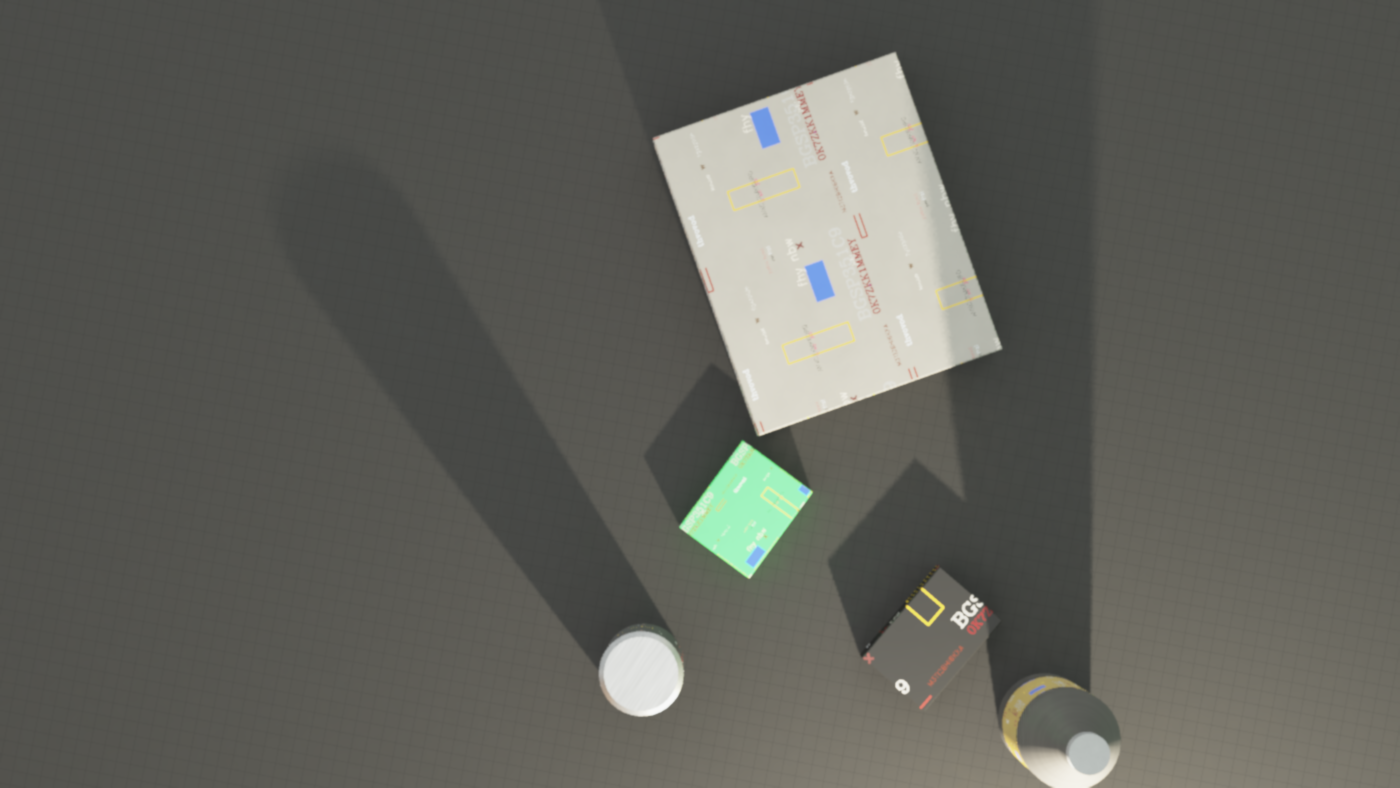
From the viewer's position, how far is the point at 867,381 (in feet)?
8.266

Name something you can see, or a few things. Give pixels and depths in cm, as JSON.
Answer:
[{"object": "can", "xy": [642, 670], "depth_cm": 245.6}]

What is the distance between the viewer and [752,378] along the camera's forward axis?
8.266 ft

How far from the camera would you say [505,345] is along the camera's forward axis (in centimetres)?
258.3

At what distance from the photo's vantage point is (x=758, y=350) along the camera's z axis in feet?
8.268

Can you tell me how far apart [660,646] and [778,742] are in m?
0.177

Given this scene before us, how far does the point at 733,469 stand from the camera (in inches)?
100.62

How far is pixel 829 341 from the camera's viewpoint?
252.0 centimetres

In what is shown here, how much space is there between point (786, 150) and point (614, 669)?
1.436 feet

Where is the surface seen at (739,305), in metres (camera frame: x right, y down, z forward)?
(0.032, -0.071, 2.521)

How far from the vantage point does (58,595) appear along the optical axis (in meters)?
2.579

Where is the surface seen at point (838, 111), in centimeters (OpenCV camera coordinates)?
(11.1, -22.7, 252.4)

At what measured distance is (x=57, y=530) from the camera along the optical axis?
2.580 m

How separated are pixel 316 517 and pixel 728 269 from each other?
0.397 meters

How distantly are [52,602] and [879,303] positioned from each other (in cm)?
72.0
